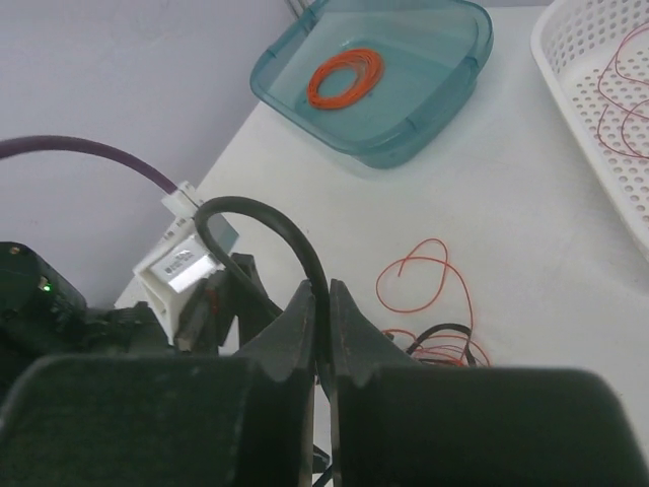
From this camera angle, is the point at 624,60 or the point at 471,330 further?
the point at 624,60

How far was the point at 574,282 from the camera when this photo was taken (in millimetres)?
370

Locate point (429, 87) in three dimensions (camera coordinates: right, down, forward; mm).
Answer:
(150, -232, 568)

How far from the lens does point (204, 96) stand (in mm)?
749

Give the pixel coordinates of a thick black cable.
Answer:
[304,254]

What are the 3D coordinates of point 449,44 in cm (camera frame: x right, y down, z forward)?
(17.5, -28.8, 55.4)

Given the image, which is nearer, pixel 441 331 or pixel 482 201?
pixel 441 331

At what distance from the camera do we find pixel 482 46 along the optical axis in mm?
450

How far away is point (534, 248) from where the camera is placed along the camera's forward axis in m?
0.401

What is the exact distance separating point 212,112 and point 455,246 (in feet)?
1.833

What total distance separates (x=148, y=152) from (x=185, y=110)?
0.104 meters

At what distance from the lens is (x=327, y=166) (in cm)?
59.6

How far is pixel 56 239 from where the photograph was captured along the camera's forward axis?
2.147 feet

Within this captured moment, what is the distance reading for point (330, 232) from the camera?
1.760ft

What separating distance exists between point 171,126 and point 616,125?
0.673 meters

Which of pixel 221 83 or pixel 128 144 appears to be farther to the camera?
pixel 221 83

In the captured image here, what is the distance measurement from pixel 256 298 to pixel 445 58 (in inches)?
18.26

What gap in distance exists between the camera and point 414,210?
49.0 cm
